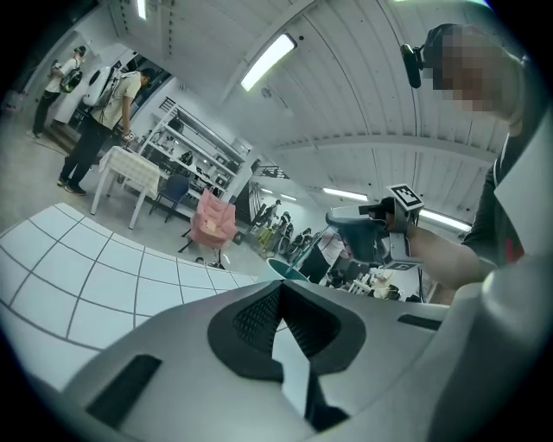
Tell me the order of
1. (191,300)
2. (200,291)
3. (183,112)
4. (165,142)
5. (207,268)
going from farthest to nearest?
(165,142) > (183,112) > (207,268) > (200,291) > (191,300)

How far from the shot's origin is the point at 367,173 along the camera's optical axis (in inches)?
95.78

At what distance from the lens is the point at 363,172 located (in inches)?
97.34

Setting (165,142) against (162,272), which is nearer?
(162,272)

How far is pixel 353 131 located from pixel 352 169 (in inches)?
40.01

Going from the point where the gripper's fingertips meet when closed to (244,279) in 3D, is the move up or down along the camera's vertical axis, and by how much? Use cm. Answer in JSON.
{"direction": "down", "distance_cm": 10.9}

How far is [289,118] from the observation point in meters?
2.26

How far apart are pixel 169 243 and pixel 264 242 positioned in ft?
8.21

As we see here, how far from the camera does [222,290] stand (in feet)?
0.77

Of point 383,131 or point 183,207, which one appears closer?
point 383,131

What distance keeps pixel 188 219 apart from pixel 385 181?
4.39m

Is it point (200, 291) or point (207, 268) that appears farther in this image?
point (207, 268)

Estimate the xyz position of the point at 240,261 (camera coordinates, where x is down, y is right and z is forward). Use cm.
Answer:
(81.9, -73.4, 246.7)

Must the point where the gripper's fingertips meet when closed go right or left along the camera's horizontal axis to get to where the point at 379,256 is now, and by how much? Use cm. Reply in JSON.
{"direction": "right", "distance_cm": 17.8}

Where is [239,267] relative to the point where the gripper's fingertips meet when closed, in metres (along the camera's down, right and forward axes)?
(0.797, -0.688, 2.105)

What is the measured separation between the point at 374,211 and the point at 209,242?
5.987 feet

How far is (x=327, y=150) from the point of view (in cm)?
258.2

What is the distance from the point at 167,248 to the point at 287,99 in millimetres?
2964

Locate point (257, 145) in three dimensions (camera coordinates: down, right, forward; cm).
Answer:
(-211.1, -56.2, 338.9)

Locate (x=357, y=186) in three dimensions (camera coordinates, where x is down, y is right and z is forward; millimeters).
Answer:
(-878, 2058, 3033)

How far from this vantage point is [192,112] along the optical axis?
5.38 metres

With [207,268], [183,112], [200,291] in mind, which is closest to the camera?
[200,291]

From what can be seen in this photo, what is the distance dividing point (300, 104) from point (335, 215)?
255.3 centimetres

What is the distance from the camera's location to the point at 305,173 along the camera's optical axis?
13.377 feet

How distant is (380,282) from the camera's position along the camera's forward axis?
7.306 ft

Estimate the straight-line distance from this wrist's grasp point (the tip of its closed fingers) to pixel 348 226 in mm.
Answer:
181

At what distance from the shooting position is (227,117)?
118.39 inches
